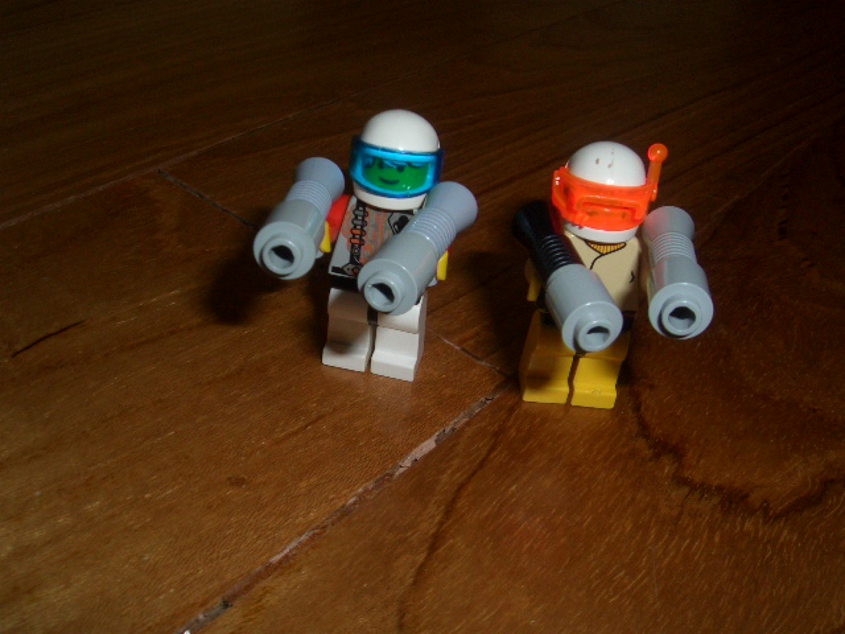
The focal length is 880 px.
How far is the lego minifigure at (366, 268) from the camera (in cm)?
13.0
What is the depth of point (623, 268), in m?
0.114
